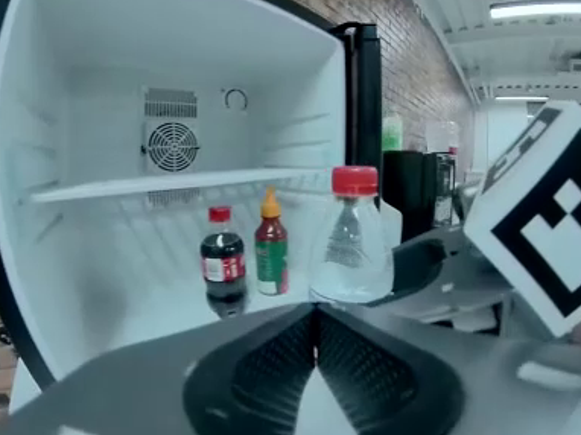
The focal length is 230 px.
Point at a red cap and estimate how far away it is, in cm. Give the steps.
Position in the image: (352, 181)
Edge pixels: (332, 180), (377, 180)
Size in pixels = 377 - 332 = 45 px
Actual size ~ 3.0 cm
Distance = focal length * actual size / size in pixels = 230 * 3.0 / 45 = 15.3 cm
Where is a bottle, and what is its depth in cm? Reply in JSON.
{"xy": [269, 234], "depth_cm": 35.2}
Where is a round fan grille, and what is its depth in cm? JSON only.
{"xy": [172, 146], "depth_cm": 33.9}
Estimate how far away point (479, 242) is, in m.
0.071
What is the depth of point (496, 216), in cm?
6.7
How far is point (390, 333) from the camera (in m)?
0.072
